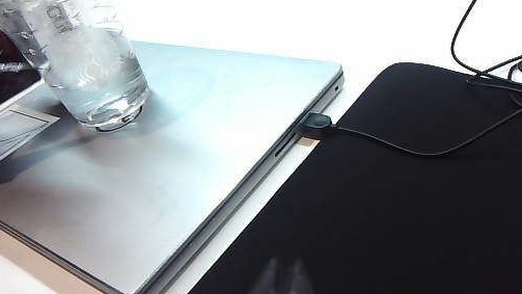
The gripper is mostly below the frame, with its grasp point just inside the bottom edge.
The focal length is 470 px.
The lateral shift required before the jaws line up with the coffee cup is 0.185 m left.
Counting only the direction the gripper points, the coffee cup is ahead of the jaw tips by 0.261 m.
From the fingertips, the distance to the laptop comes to 0.246 m.
